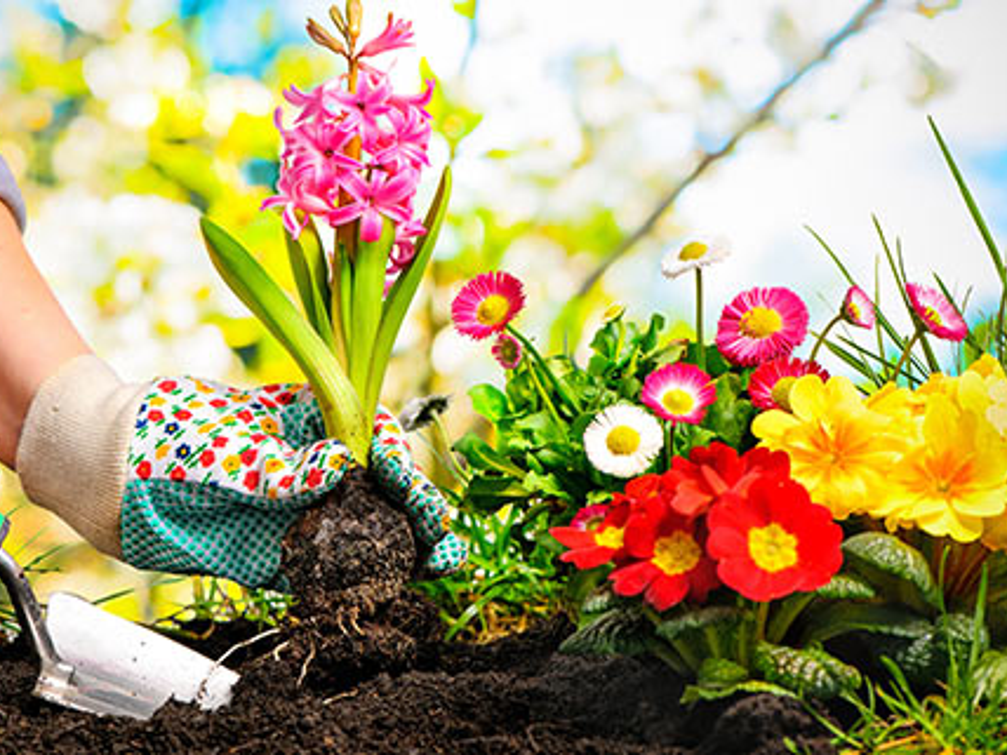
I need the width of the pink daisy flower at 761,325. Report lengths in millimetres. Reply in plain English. Measured across, the pink daisy flower at 761,325 comes to 39 mm.
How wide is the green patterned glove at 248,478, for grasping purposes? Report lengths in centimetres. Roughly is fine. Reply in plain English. From the image, the width of the green patterned glove at 248,478 is estimated at 9 cm.
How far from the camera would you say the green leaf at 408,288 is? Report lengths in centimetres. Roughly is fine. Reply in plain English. The z-distance from the camera to the green leaf at 408,288 is 88 cm.
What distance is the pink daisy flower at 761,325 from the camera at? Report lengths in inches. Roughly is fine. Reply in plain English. The range from the camera to the pink daisy flower at 761,325 is 31 in.
